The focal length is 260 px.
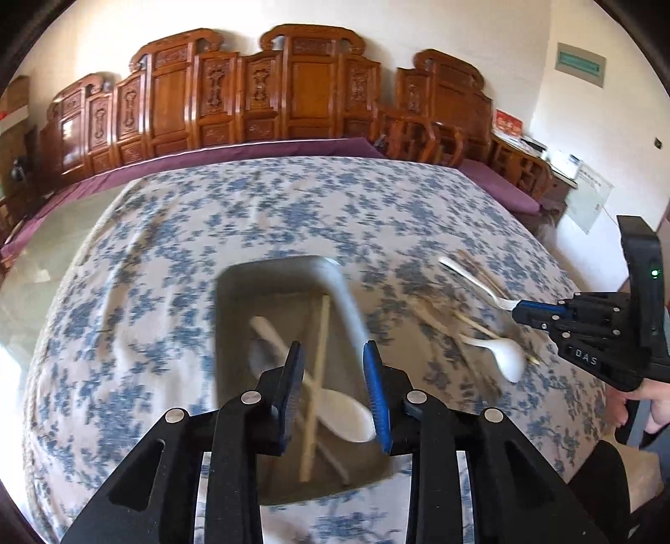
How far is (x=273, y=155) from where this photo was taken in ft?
3.012

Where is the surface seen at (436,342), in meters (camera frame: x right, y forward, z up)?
(0.113, 0.267, -0.064)

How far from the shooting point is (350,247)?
0.364 metres

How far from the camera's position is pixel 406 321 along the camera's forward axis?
0.283m

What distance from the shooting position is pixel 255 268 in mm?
248

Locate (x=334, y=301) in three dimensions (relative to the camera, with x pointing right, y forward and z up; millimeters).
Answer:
(0, 284, -18)

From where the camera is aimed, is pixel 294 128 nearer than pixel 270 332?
No

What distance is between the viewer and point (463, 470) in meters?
0.166

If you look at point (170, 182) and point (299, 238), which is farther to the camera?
point (170, 182)

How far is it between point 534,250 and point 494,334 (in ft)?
1.101

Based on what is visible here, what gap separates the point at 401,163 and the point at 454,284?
48.6cm

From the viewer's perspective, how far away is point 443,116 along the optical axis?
1.167 meters

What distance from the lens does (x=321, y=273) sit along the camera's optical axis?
0.887ft

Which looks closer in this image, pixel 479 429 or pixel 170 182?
pixel 479 429

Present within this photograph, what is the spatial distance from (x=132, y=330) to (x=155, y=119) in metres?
1.263

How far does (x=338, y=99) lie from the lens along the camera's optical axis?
40.86 inches

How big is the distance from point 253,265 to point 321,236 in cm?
15.0
